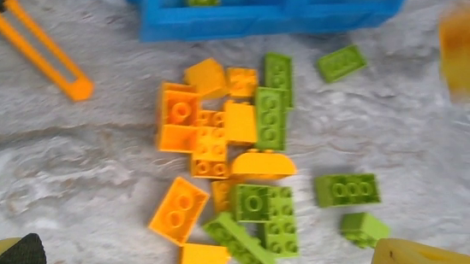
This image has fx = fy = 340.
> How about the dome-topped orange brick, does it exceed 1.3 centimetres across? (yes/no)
yes
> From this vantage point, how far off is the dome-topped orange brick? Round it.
30 centimetres
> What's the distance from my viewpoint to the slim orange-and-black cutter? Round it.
29 centimetres
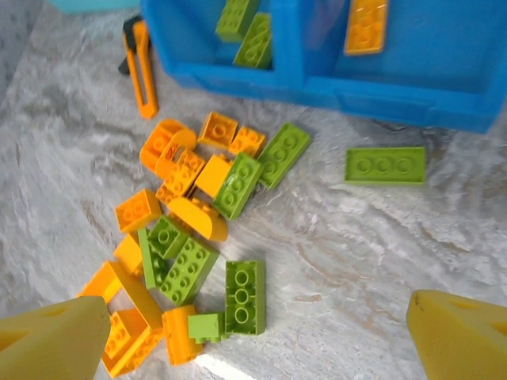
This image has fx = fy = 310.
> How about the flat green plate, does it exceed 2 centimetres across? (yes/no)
yes
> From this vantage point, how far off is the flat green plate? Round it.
27 centimetres
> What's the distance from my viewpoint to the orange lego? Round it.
29 centimetres
